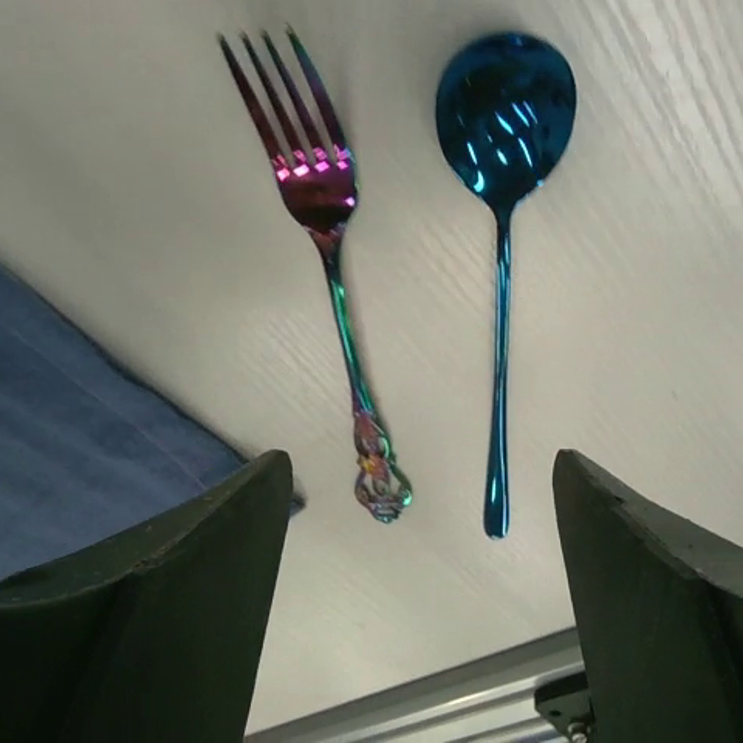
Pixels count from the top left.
- whats the distance to the fork @ <336, 263> from the gripper fingers
Give it in mm. Digits only.
= 91
